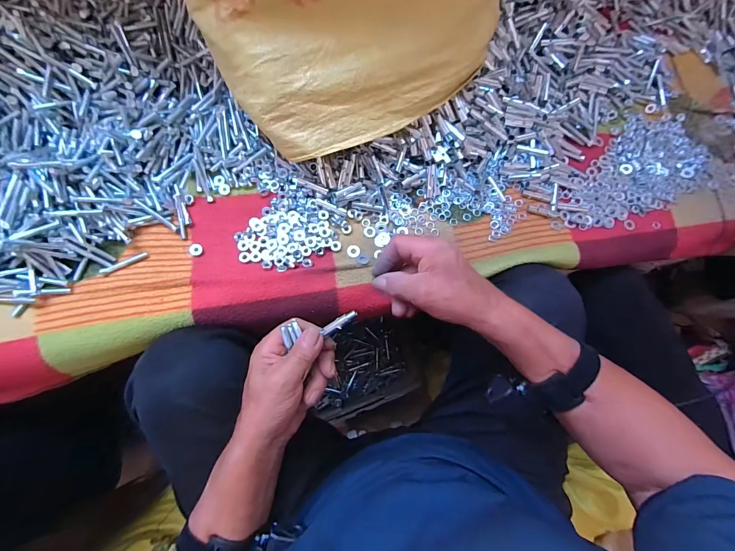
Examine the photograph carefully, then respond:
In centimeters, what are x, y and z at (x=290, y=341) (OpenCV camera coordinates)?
(-8.1, 6.9, 35.5)

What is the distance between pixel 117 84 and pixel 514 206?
1.791ft

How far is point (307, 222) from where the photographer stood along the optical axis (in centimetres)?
45.8

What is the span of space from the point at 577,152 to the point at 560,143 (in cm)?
3.5

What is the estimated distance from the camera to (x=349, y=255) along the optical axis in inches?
18.15

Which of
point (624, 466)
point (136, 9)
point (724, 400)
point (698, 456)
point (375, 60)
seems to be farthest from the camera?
point (724, 400)

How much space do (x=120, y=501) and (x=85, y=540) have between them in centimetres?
7.2

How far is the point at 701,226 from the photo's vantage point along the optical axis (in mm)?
542

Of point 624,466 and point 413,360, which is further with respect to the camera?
point 413,360

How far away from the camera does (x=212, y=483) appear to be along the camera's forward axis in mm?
330

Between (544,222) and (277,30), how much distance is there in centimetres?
42.5

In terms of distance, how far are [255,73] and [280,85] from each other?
1.10 inches

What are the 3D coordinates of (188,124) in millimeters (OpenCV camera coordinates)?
(-237, -200, 444)

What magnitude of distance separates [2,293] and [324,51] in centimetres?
47.3

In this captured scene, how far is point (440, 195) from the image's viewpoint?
487mm

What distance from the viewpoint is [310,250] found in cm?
45.2

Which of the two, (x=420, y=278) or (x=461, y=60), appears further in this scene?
(x=461, y=60)

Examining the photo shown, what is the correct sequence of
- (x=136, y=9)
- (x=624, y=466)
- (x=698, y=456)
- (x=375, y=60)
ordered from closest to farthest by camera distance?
1. (x=698, y=456)
2. (x=624, y=466)
3. (x=375, y=60)
4. (x=136, y=9)

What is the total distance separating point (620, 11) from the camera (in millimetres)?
565

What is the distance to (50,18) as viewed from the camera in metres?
0.398

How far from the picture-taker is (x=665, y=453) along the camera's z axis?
0.286m

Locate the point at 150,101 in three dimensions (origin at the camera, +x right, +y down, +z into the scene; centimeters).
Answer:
(-27.8, -22.4, 43.2)

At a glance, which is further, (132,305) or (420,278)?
(132,305)
